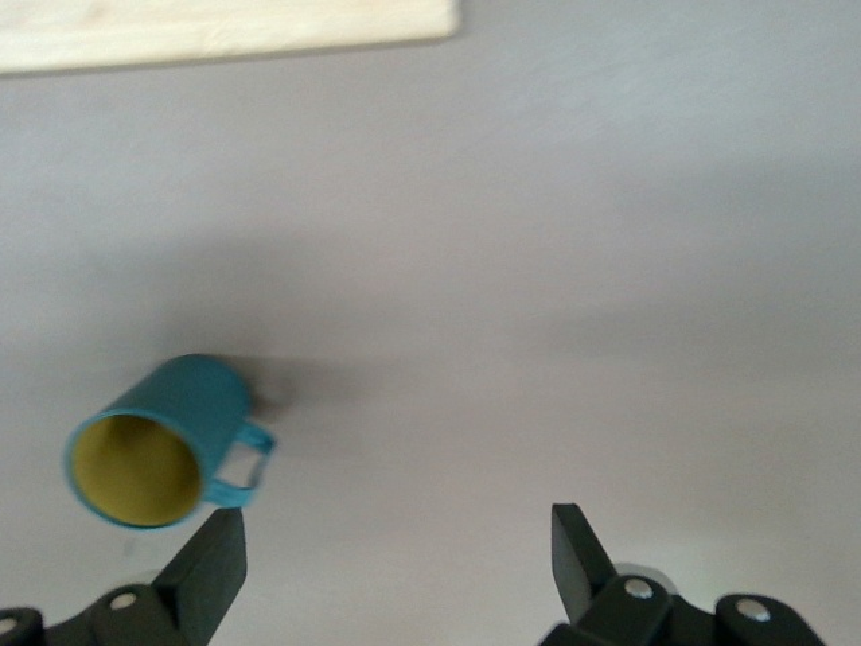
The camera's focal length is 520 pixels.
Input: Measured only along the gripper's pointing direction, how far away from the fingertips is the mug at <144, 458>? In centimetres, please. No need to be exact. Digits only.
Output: 18
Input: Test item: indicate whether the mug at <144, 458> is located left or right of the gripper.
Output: left
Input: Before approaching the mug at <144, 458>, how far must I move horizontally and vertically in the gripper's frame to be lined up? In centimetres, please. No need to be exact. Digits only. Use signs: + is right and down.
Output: [-18, 5]
